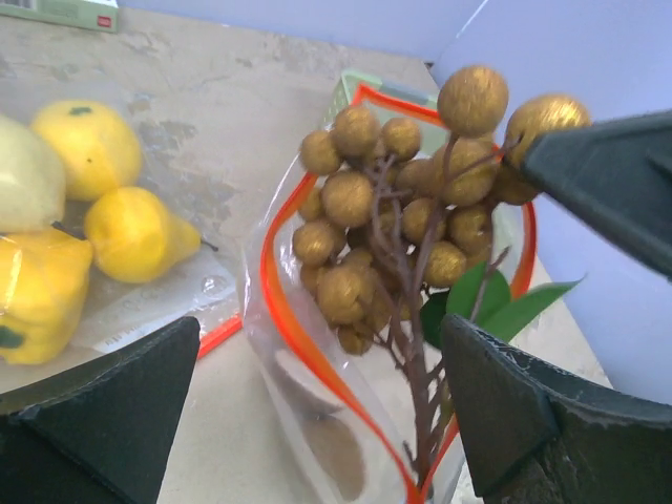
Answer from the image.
**Tell me the distance from the viewpoint to the surface at column 638, row 142.
A) 5 inches
B) 3 inches**
A) 5 inches

**what is distance of the surface at column 459, row 55 to the camera
A) 15 inches
B) 7 inches
C) 4 inches
D) 31 inches**
D) 31 inches

**Can you estimate how far the surface at column 486, row 442 is from the surface at column 459, row 55?
A) 20 inches
B) 33 inches
C) 55 inches
D) 91 inches**
B) 33 inches

**Give me the range from the camera to the surface at column 408, row 245.
A) 7 inches
B) 2 inches
C) 3 inches
D) 4 inches**
A) 7 inches

**The surface at column 462, row 420 is how far from the camera?
A) 35 inches
B) 18 inches
C) 5 inches
D) 9 inches**
C) 5 inches

**Camera-to-surface at column 458, row 376 range?
A) 9 inches
B) 3 inches
C) 2 inches
D) 5 inches**
D) 5 inches

